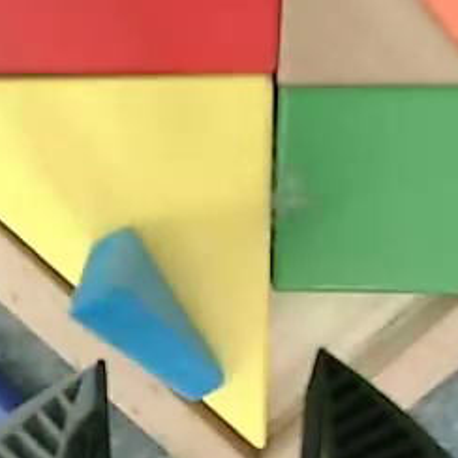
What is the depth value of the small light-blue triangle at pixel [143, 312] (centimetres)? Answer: roughly 13.6 centimetres
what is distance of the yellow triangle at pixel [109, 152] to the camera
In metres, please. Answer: roughly 0.143 metres
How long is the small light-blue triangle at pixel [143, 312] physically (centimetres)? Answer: roughly 3.3 centimetres
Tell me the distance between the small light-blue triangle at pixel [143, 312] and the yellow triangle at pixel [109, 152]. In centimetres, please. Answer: roughly 2.8 centimetres
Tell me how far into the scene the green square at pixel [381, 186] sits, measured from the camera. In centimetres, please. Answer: roughly 14.5 centimetres
